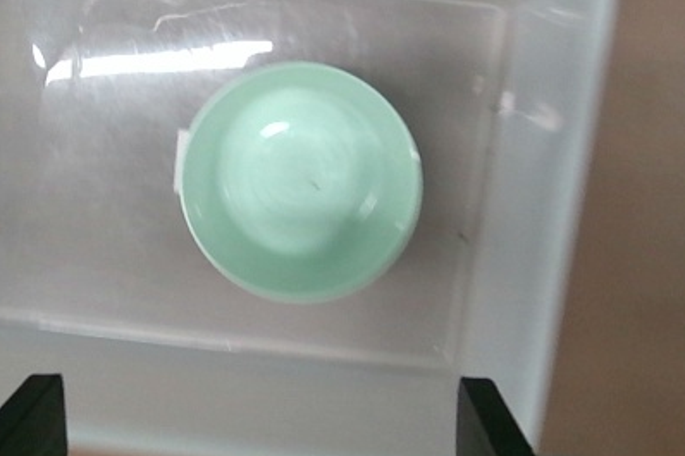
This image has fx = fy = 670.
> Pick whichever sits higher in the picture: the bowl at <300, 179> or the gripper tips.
The bowl at <300, 179>
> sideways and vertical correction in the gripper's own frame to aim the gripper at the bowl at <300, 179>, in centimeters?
0.8 centimeters right, 3.6 centimeters up
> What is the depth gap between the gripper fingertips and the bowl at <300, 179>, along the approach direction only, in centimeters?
21.2 centimeters
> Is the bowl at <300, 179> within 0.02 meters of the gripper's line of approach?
Nope
